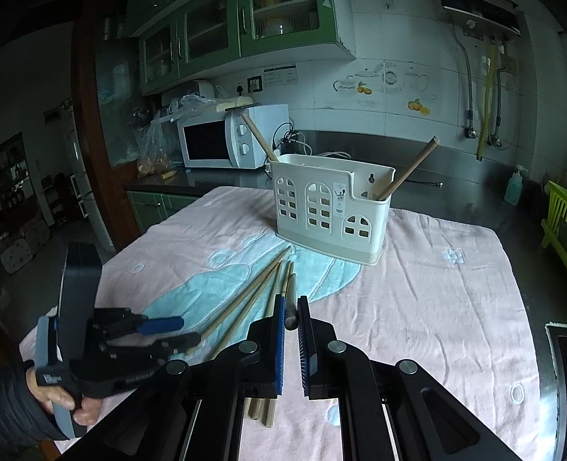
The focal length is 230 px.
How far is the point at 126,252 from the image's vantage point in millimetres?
423

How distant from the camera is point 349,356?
0.066 m

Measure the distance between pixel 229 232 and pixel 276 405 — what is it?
34.3cm

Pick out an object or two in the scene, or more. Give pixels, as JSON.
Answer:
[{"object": "dark sleeve", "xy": [5, 409]}]

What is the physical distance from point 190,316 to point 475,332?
38.1 cm

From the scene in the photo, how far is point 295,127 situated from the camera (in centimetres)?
106.4

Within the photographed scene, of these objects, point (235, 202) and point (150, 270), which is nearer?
point (150, 270)

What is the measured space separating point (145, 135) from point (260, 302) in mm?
1233

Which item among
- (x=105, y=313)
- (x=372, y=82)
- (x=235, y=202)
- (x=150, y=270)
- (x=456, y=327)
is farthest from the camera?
(x=372, y=82)

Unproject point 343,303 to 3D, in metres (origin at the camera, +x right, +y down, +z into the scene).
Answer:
(0.078, 0.094, 0.282)

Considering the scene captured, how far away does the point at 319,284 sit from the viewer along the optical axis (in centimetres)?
31.8

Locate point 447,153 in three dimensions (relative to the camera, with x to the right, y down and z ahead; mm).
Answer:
(693, -340, 773)

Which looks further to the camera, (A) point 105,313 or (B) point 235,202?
(B) point 235,202

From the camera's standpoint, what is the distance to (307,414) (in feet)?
0.541

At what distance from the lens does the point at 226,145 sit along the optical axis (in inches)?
33.91

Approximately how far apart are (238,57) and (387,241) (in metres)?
0.818

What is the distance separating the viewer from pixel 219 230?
0.464 metres

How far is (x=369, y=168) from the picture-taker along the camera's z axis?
32.9 centimetres
